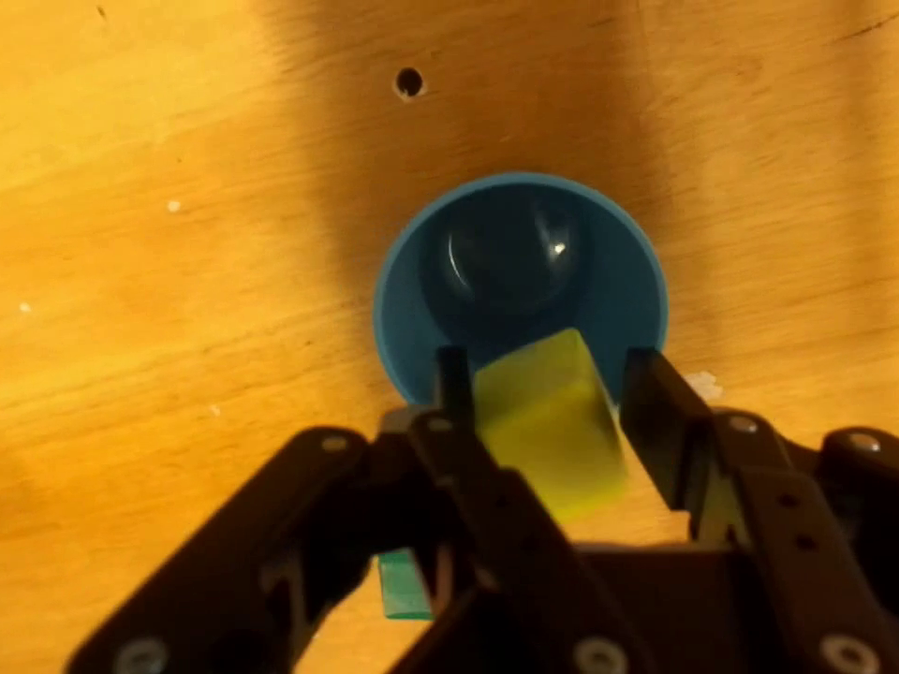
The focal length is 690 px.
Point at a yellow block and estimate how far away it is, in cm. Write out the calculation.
Position in the image: (551, 432)
Edges: (516, 350), (583, 514)
Size in pixels = sqrt((583 - 516)^2 + (514 - 350)^2) = 177 px
Physical size ≈ 4.2 cm
Depth = focal length * physical size / size in pixels = 690 * 4.2 / 177 = 16.4 cm
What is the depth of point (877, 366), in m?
0.266
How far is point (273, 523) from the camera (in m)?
0.097
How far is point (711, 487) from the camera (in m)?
0.116
